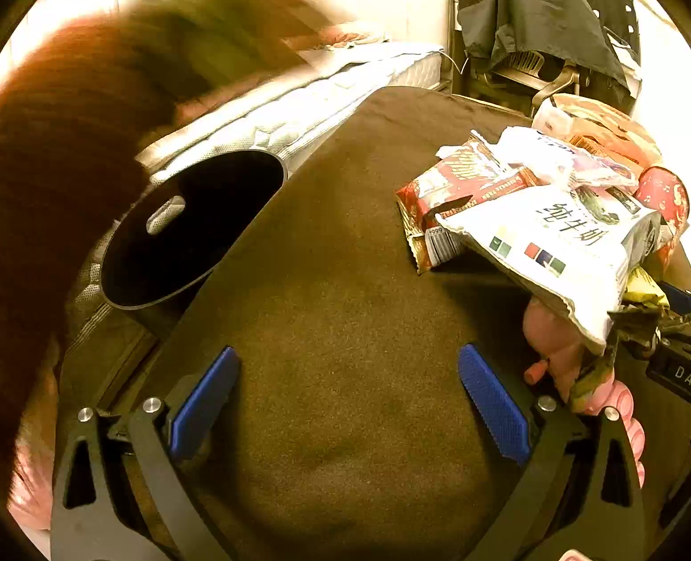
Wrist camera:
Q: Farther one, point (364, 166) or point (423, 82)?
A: Point (423, 82).
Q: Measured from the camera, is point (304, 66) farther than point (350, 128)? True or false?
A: True.
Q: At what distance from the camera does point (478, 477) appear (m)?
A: 0.081m.
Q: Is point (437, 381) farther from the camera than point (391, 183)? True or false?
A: False.
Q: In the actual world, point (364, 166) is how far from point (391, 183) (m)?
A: 0.029m.
